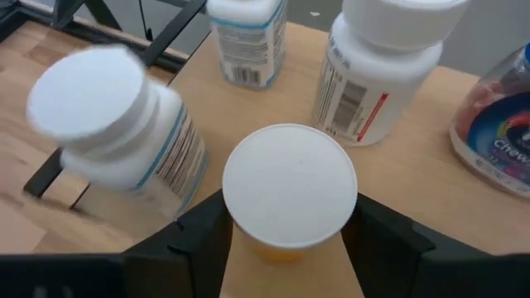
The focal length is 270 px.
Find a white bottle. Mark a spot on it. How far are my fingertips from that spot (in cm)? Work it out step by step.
Where the fingertips would meet: pixel (288, 197), depth ≈ 10.9 cm
White bottle: pixel (112, 132), depth ≈ 8.7 cm
Forward = object depth - fingertip depth = 8.7 - 10.9 = -2.2 cm
Right of the fingertips ≈ -6.0 cm
Down from the fingertips ≈ -2.5 cm
Straight-line distance = sqrt(forward^2 + right^2 + down^2) = sqrt((-2.2)^2 + (-6.0)^2 + (-2.5)^2) = 6.9 cm
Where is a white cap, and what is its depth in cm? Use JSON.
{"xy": [289, 194], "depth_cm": 8.8}
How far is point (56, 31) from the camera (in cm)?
45.4
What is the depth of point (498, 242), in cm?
14.0
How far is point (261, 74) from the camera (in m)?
0.176
